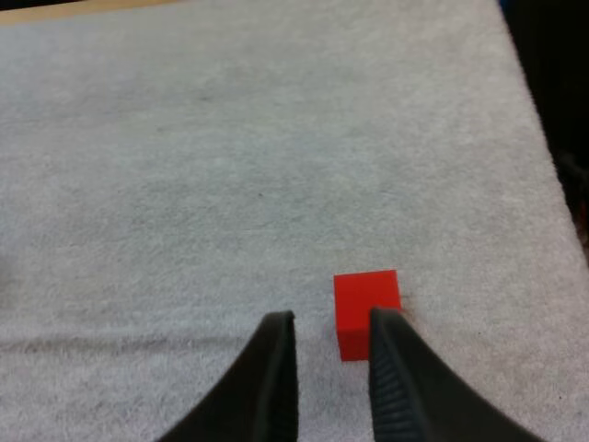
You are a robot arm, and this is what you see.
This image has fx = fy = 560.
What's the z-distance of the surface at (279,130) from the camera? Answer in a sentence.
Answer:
The camera sees the surface at (279,130) at a depth of 51.0cm.
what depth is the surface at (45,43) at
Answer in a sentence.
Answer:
The surface at (45,43) sits 67.2cm from the camera.
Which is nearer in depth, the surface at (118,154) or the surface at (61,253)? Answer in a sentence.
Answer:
Between the surface at (118,154) and the surface at (61,253), the one that comes first in depth is the surface at (61,253).
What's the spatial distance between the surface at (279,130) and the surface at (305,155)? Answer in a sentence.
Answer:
The direct distance between the surface at (279,130) and the surface at (305,155) works out to 4.3cm.
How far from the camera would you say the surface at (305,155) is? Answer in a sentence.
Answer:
The camera sees the surface at (305,155) at a depth of 48.4cm.
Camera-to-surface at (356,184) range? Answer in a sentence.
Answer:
Judging by eye, the surface at (356,184) is 45.3cm from the camera.
